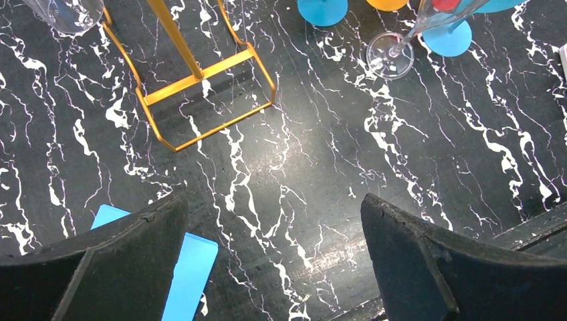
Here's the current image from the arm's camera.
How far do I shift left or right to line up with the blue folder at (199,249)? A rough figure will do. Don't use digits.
Left by four inches
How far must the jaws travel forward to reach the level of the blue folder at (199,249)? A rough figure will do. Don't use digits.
Three inches
